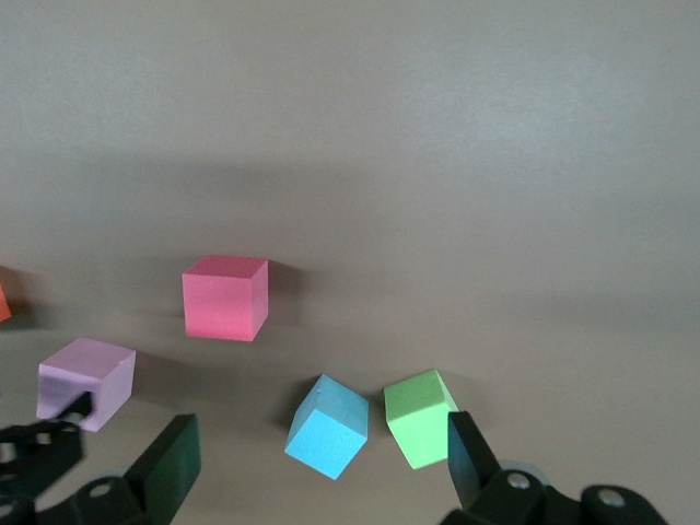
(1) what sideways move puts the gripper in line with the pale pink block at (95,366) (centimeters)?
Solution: My estimate is 23.4 cm to the left.
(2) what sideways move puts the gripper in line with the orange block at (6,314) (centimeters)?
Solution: My estimate is 34.7 cm to the left.
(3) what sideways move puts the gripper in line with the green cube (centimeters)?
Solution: My estimate is 7.6 cm to the right.
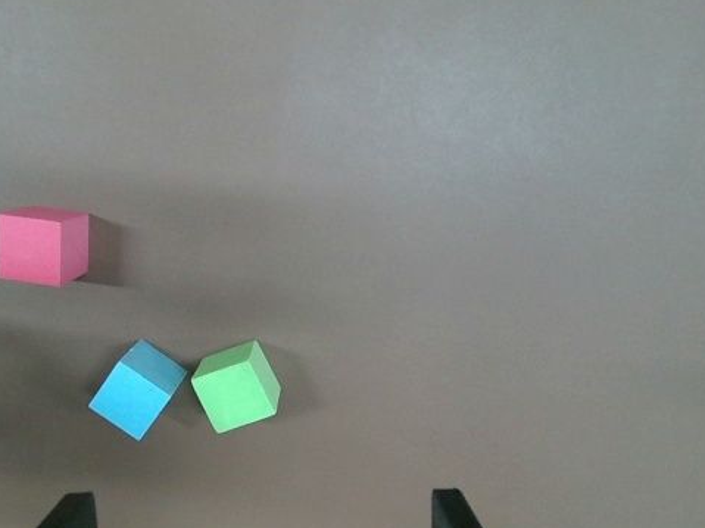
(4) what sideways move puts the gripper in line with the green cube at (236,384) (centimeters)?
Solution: My estimate is 4.7 cm to the left.
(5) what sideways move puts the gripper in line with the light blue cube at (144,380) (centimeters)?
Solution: My estimate is 13.2 cm to the left.
